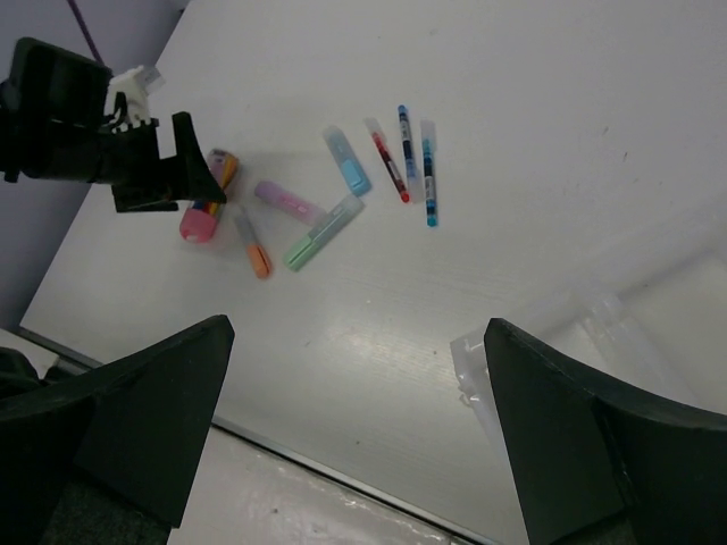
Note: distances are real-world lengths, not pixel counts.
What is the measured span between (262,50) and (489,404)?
0.648 metres

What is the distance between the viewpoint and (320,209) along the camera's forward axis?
0.555m

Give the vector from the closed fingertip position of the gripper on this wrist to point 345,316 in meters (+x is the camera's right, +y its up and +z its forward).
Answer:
(-0.025, -0.032, 0.340)

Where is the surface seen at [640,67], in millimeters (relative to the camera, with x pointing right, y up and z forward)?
(275, 208, 455)

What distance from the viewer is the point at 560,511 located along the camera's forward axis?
8.9 cm

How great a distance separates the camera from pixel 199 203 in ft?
1.991

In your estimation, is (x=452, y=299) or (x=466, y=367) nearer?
(x=466, y=367)

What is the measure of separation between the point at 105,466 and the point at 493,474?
1.183ft

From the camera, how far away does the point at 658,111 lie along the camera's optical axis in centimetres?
43.1

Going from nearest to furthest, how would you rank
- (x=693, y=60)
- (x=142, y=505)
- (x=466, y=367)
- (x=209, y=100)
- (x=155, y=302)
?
1. (x=142, y=505)
2. (x=466, y=367)
3. (x=693, y=60)
4. (x=155, y=302)
5. (x=209, y=100)

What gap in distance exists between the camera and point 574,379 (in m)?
0.090

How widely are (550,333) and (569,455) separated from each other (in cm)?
33.1

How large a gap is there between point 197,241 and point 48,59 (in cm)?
27.9

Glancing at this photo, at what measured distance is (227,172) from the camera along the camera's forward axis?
623 mm

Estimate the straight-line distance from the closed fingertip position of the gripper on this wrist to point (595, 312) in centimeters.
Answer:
24.3

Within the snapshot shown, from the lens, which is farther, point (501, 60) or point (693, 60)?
point (501, 60)

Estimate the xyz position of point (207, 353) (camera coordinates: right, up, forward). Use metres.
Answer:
(-0.048, -0.025, 0.129)

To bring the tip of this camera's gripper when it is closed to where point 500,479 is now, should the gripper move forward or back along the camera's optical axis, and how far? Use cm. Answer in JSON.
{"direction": "forward", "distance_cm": 22.5}

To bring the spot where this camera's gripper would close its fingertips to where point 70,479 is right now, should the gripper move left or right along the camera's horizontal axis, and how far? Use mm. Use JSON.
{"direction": "left", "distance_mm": 44}

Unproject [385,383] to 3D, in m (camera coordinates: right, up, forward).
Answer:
(0.012, -0.114, 0.445)

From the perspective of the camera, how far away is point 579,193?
0.434m

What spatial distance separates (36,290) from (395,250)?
0.690 metres

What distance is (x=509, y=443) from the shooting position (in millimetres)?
123

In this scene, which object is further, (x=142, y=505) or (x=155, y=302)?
(x=155, y=302)

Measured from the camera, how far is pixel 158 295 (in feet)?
2.033

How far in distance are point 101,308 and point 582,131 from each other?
2.243ft

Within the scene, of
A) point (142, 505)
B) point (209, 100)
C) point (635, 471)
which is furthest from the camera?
point (209, 100)
